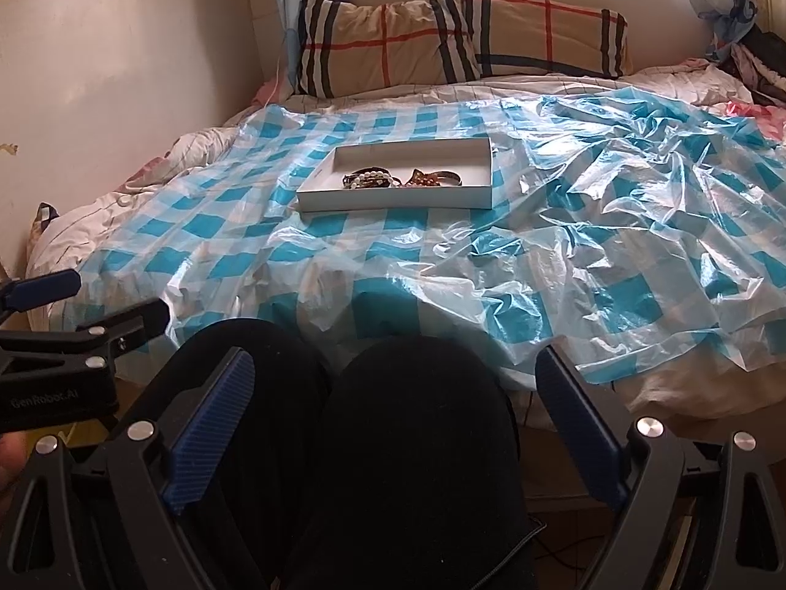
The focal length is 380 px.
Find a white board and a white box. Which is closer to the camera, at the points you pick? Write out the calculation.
White board: pixel (159, 53), depth: about 89.7 cm
White box: pixel (465, 156), depth: about 63.8 cm
Comparison: 63.8 < 89.7
Answer: white box
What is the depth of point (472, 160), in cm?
63.0
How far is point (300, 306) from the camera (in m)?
0.333
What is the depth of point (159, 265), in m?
0.443
